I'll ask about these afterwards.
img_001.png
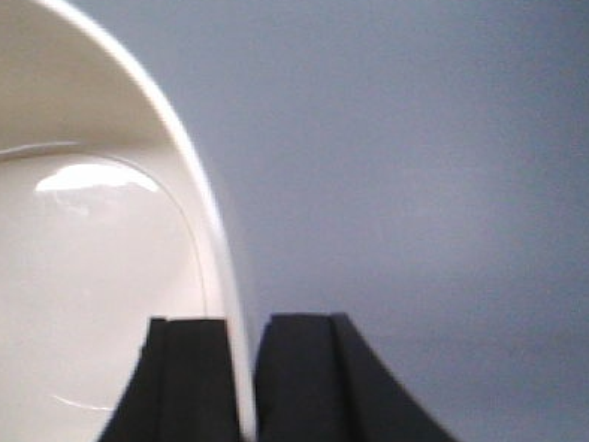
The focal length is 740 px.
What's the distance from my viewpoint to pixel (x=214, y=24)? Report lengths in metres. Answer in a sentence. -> The photo places pixel (x=214, y=24) at a depth of 1.46 metres.
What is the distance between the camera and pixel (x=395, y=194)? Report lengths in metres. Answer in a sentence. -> In camera coordinates, pixel (x=395, y=194) has a depth of 1.27 metres.
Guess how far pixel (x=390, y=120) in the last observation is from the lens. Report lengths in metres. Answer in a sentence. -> The photo places pixel (x=390, y=120) in the last observation at a depth of 1.35 metres.
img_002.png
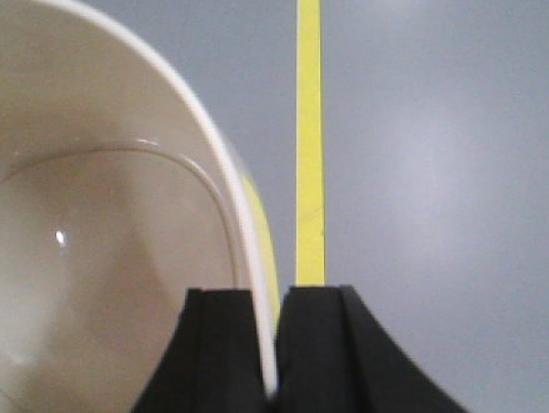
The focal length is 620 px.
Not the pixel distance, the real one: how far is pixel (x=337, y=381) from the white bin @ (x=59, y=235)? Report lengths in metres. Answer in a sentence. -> A string stretched from pixel (x=337, y=381) to the white bin @ (x=59, y=235) would measure 0.15 metres.
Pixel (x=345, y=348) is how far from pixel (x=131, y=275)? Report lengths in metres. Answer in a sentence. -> Measured point to point, pixel (x=131, y=275) and pixel (x=345, y=348) are 0.13 metres apart.
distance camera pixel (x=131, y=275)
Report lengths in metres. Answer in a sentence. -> In this image, the depth of pixel (x=131, y=275) is roughly 0.22 metres.
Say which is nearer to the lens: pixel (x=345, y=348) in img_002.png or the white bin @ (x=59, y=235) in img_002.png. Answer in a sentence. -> Of pixel (x=345, y=348) in img_002.png and the white bin @ (x=59, y=235) in img_002.png, the camera is closer to pixel (x=345, y=348) in img_002.png.
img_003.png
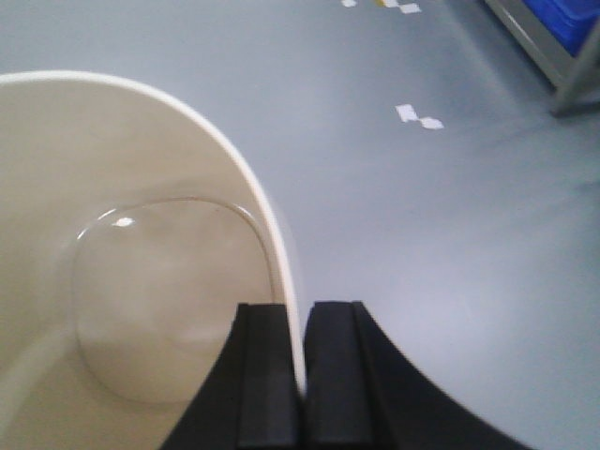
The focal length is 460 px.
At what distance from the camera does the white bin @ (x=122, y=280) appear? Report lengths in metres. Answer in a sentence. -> The distance from the camera to the white bin @ (x=122, y=280) is 0.23 metres.
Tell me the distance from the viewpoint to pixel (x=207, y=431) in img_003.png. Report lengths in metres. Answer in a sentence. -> Pixel (x=207, y=431) in img_003.png lies at roughly 0.07 metres from the camera.
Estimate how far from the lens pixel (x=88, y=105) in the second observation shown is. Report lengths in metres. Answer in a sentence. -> The photo places pixel (x=88, y=105) in the second observation shown at a depth of 0.18 metres.
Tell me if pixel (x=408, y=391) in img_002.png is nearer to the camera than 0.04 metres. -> No
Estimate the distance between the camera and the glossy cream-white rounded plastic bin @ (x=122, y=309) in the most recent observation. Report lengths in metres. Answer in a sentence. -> From the lens, the glossy cream-white rounded plastic bin @ (x=122, y=309) in the most recent observation is about 0.23 metres away.
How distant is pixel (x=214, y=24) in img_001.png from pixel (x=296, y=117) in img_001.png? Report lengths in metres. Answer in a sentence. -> Measured point to point, pixel (x=296, y=117) in img_001.png and pixel (x=214, y=24) in img_001.png are 0.29 metres apart.
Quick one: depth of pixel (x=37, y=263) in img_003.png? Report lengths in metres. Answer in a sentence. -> Seen from the camera, pixel (x=37, y=263) in img_003.png lies at a depth of 0.22 metres.
